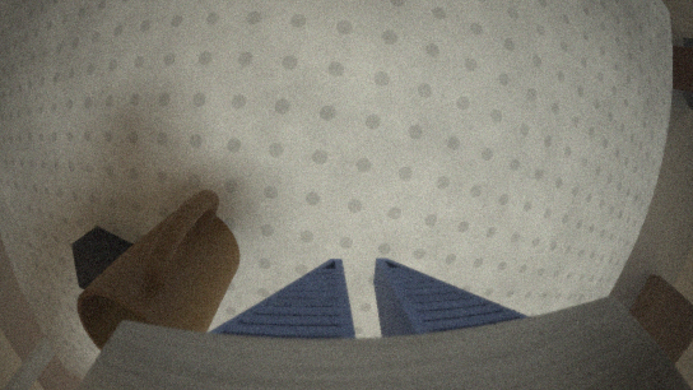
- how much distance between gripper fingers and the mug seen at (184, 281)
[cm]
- 8.7 cm
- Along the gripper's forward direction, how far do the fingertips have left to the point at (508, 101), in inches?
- 3.6 in
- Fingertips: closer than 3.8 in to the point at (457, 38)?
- nope
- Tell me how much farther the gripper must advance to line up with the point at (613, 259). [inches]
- 3.4 in
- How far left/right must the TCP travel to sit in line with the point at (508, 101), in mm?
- right by 113 mm
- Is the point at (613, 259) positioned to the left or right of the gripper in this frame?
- right
